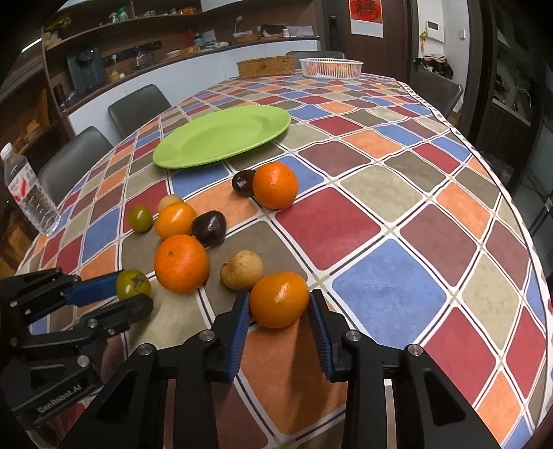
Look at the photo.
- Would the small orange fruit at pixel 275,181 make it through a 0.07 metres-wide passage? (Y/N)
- Y.
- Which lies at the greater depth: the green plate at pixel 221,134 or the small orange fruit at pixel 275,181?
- The green plate.
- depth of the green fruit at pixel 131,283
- 0.118 metres.
